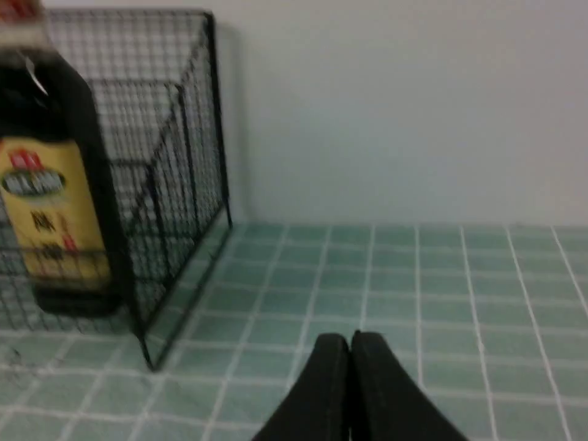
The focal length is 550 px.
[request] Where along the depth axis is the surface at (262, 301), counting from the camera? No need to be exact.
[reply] 51 cm.
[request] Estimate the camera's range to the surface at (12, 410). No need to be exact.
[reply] 41 cm.
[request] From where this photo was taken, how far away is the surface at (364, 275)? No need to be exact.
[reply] 54 cm.
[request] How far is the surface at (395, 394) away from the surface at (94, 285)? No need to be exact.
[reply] 37 cm.
